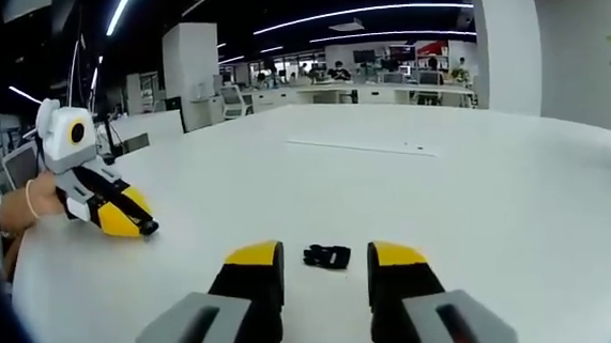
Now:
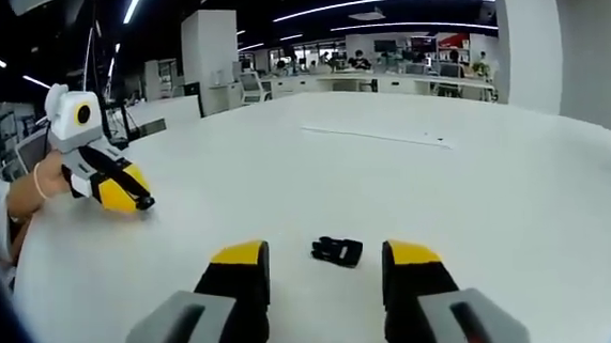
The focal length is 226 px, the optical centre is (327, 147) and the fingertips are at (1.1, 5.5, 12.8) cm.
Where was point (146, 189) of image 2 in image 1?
[147, 213]
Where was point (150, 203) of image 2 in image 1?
[153, 228]
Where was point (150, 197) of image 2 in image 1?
[152, 221]
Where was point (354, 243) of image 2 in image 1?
[343, 249]
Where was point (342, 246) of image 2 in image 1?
[332, 252]
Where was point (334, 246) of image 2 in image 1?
[324, 253]
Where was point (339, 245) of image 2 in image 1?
[329, 252]
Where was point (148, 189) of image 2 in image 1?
[149, 213]
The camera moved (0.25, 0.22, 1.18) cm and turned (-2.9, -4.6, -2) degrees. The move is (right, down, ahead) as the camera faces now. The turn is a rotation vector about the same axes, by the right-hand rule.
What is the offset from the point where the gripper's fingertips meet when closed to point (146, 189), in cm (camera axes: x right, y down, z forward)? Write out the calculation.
In image 1: (147, 213)
Lens distortion: too large to triangulate
Estimated depth ≈ 17.4 cm
Right of the camera ≈ -18.8 cm
Down from the camera ≈ 4.3 cm
From the fingertips = (right, down, depth) - fingertips = (-18.8, 4.3, 17.4) - (1.1, 5.5, 12.8) = (-19.9, -1.2, 4.6) cm
Between the fingers? no
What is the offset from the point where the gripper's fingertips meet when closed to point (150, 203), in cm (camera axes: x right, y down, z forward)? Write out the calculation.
In image 1: (153, 228)
Lens distortion: too large to triangulate
Estimated depth ≈ 17.0 cm
Right of the camera ≈ -17.9 cm
Down from the camera ≈ 5.6 cm
From the fingertips = (right, down, depth) - fingertips = (-17.9, 5.6, 17.0) - (1.1, 5.5, 12.8) = (-19.0, 0.1, 4.2) cm
Between the fingers? no
